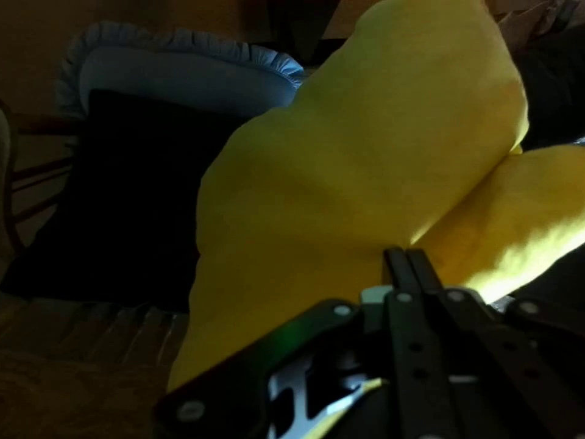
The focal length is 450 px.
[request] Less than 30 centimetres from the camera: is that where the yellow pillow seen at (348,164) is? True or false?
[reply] True
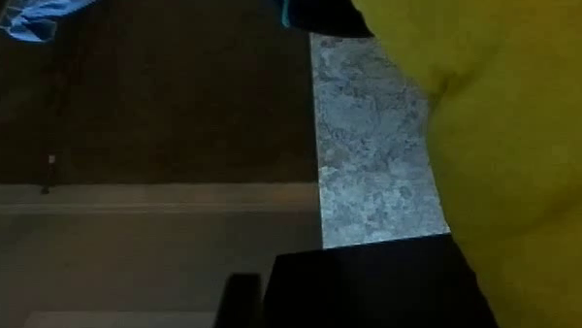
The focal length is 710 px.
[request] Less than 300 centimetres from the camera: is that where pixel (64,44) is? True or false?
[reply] True
